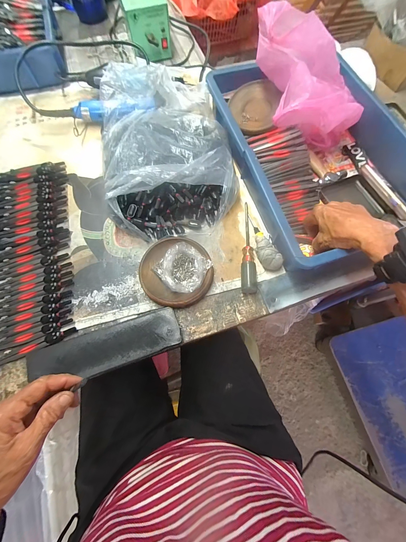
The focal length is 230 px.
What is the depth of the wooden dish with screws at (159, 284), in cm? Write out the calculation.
Edge pixels: (138, 272), (213, 272)
Real size across the view ~ 12.0 cm
Size in pixels = 213 - 138 = 75 px
Distance from the camera = focal length * real size / size in pixels = 230 * 12.0 / 75 = 36.8 cm
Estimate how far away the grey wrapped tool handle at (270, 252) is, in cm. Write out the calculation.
Edge pixels: (254, 235), (279, 270)
Real size across the view ~ 7.1 cm
Size in pixels = sqrt((279 - 254)**2 + (270 - 235)**2) = 43 px
Distance from the camera = focal length * real size / size in pixels = 230 * 7.1 / 43 = 38.0 cm
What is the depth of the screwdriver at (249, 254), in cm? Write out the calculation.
Edge pixels: (246, 203), (246, 294)
Real size across the view ~ 15.8 cm
Size in pixels = 294 - 203 = 91 px
Distance from the camera = focal length * real size / size in pixels = 230 * 15.8 / 91 = 39.9 cm
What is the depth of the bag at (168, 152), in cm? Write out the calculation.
Edge pixels: (152, 63), (152, 240)
Real size across the view ~ 33.1 cm
Size in pixels = 240 - 63 = 177 px
Distance from the camera = focal length * real size / size in pixels = 230 * 33.1 / 177 = 43.0 cm
